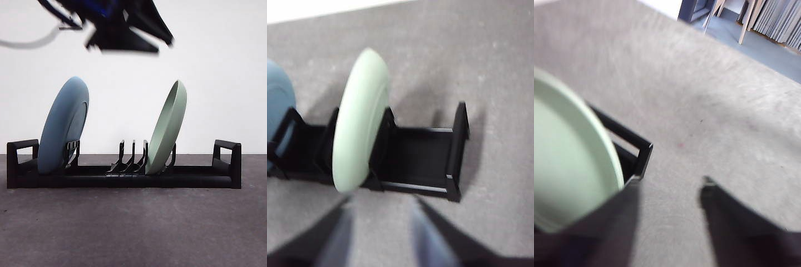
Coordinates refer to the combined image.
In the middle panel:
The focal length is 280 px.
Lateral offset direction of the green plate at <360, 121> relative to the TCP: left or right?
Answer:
left
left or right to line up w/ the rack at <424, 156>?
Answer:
right
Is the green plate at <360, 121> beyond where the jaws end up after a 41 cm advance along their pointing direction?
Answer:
no
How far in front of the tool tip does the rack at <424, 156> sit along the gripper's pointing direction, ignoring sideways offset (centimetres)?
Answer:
30.6
